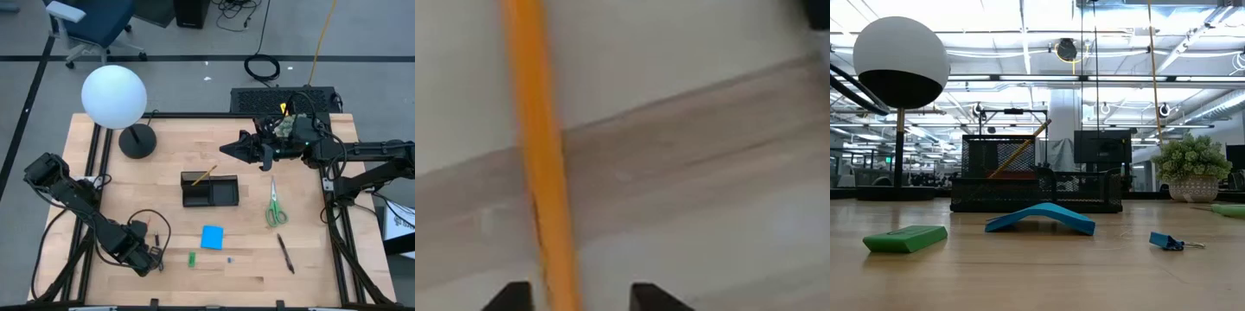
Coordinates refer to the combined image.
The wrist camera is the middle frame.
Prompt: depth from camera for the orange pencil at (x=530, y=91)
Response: 0.119 metres

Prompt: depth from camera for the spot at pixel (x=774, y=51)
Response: 0.129 metres

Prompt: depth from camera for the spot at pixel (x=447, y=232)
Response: 0.129 metres

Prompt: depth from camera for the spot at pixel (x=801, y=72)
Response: 0.131 metres

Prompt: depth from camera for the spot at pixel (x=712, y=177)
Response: 0.136 metres

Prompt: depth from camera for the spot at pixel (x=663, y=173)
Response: 0.134 metres

